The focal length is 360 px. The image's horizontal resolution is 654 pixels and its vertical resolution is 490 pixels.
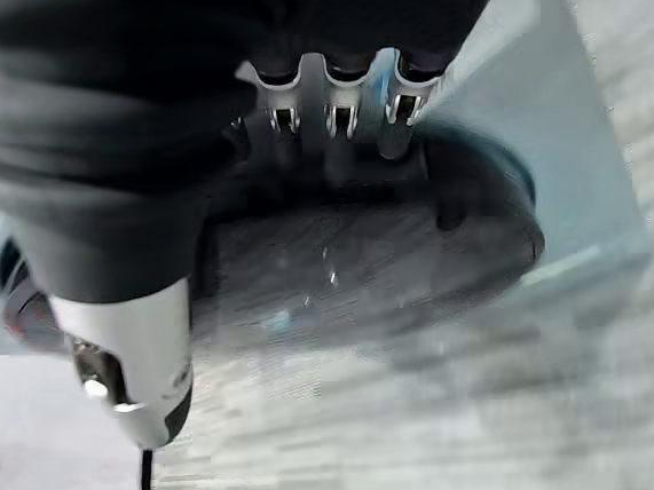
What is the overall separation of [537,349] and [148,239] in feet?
2.059

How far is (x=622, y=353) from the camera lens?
49.3 centimetres

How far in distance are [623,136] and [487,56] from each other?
1.553 ft

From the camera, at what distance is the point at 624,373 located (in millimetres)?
487

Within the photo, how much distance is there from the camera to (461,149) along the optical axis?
0.258 meters

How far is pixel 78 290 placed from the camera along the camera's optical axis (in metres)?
0.066

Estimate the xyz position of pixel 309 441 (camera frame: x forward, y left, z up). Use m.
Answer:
(0.824, 0.040, -0.452)

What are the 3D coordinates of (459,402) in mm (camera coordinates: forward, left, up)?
(624, -224, -267)

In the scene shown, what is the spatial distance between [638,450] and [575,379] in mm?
100

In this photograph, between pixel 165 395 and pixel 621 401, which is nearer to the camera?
pixel 165 395

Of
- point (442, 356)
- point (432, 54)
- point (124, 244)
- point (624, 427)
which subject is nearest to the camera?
point (124, 244)

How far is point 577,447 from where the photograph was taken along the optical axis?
19.85 inches

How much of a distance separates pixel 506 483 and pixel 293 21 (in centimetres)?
68.5

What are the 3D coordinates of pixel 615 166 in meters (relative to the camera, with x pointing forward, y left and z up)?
(0.309, -0.233, 0.063)

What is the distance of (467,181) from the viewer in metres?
0.268

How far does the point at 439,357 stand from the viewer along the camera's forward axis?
26.07 inches

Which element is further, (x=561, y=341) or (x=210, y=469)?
(x=210, y=469)

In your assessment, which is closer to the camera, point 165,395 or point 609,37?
point 165,395

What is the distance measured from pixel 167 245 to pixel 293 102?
3.24 inches

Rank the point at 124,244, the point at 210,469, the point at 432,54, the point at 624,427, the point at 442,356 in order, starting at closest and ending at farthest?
1. the point at 124,244
2. the point at 432,54
3. the point at 624,427
4. the point at 442,356
5. the point at 210,469

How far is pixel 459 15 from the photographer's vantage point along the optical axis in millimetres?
79

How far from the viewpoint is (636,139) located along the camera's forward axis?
20.68 inches

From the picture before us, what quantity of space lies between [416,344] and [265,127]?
616mm
